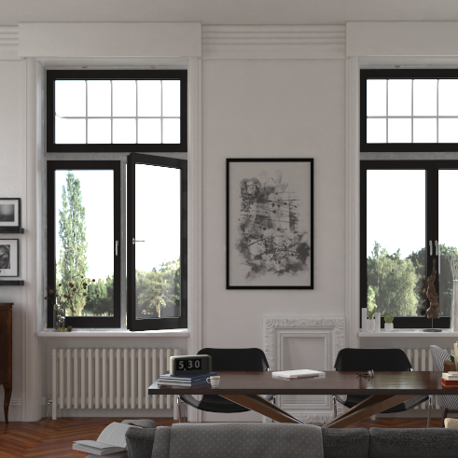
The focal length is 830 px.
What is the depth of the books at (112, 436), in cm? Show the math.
Edges: (81, 451), (139, 422)
Physical size ≈ 31.0 cm
Size in the image = √((139 - 81)² + (451 - 422)²) = 65 px
Depth = focal length · physical size / size in the image = 830 · 31.0 / 65 = 395.8 cm
